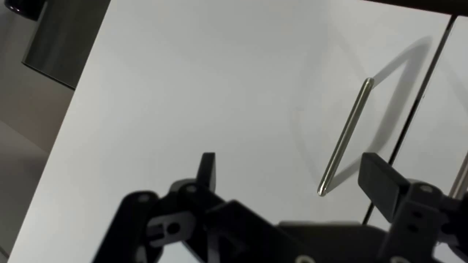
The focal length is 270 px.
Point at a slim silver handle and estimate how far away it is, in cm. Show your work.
Pixel: (368, 85)
Edge pixels: (319, 195), (371, 77)
Apparent size = sqrt((371 - 319)**2 + (195 - 77)**2) = 129 px
True size ~ 11.7 cm
Depth = focal length * true size / apparent size = 270 * 11.7 / 129 = 24.5 cm
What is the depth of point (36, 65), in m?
0.669
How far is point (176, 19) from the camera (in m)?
0.335
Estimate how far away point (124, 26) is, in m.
0.362
